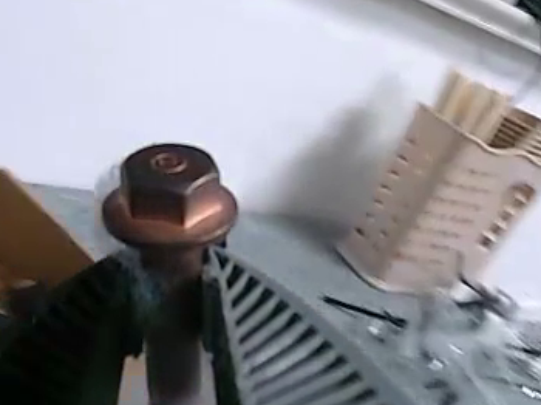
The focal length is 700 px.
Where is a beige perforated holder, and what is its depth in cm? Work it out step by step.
Position in the image: (452, 192)
Endpoints: (399, 289), (506, 105)
Apparent size = sqrt((506 - 399)^2 + (289 - 105)^2) = 213 px
Physical size ≈ 18.8 cm
Distance = focal length * physical size / apparent size = 700 * 18.8 / 213 = 61.8 cm
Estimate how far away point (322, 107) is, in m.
0.633
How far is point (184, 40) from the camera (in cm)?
53.5
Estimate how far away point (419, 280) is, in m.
0.629
